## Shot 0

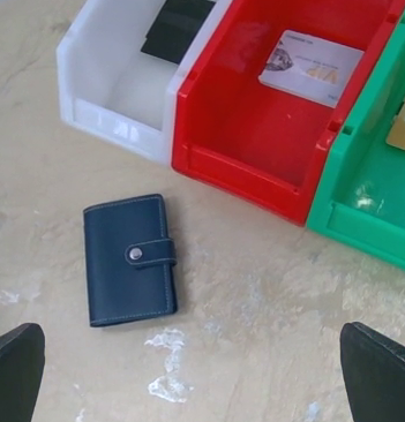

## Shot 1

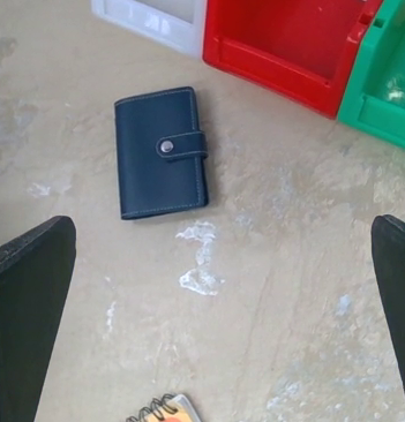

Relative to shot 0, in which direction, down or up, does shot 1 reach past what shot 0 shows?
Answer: Down
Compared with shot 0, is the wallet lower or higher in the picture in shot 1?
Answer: Higher
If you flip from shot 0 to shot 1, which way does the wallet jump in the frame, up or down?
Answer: Up
